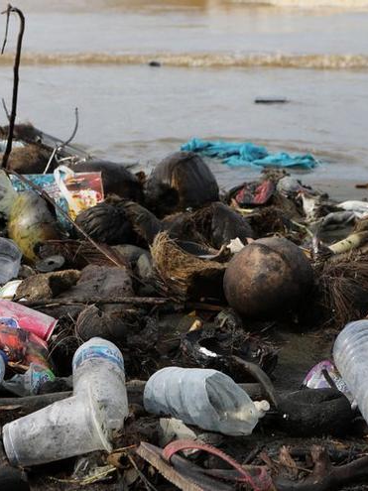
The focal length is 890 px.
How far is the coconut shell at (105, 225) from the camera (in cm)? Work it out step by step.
Endpoints: (75, 222), (131, 222)
Real size: about 36.5 cm
Apparent size = 131 - 75 = 56 px
Distance = focal length * real size / apparent size = 890 * 36.5 / 56 = 580.1 cm
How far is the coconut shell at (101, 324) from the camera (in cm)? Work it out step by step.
Endpoints: (74, 323), (127, 324)
Real size: about 24.6 cm
Apparent size = sqrt((127 - 74)^2 + (324 - 323)^2) = 53 px
Distance = focal length * real size / apparent size = 890 * 24.6 / 53 = 413.1 cm
